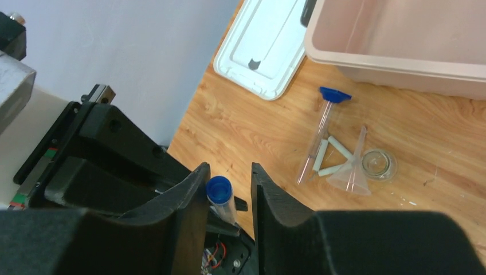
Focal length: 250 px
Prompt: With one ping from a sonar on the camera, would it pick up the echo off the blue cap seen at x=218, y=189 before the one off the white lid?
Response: yes

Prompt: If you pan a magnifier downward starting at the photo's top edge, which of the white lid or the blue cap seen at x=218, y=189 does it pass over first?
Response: the white lid

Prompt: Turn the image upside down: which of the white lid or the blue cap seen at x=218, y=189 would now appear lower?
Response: the white lid

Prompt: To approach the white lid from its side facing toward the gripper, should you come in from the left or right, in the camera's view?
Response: left

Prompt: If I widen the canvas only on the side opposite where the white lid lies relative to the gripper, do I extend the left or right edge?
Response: left

